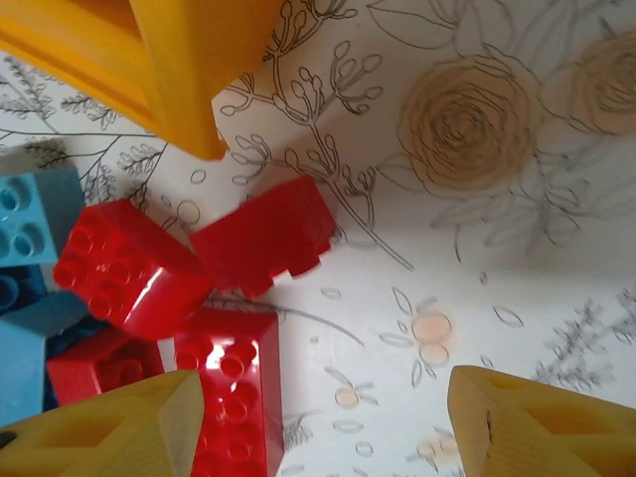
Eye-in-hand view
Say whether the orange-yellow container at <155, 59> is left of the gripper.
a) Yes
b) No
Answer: a
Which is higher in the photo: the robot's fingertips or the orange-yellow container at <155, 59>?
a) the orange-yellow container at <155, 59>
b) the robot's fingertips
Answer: a
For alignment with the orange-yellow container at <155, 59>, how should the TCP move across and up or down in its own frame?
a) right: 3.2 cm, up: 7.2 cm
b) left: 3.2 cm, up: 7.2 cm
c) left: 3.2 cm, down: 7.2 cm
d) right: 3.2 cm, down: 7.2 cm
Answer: b
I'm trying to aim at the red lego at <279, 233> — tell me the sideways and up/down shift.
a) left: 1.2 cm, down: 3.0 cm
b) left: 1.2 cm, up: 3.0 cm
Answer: b
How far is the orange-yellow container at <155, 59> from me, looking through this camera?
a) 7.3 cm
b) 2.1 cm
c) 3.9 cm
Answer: a
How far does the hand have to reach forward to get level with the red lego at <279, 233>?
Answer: 2.3 cm.
